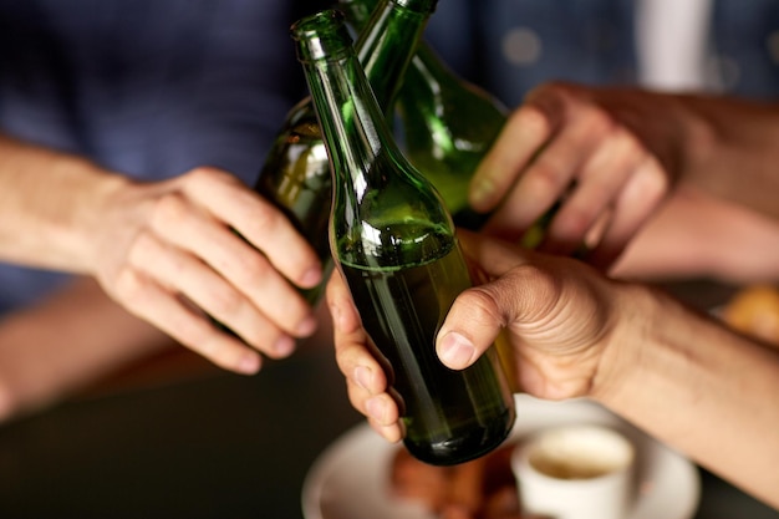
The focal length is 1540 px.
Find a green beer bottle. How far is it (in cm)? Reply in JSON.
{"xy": [397, 254], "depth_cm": 70.0}
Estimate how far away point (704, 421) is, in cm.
82.7
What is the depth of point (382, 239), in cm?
69.9
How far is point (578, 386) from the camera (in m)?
0.814
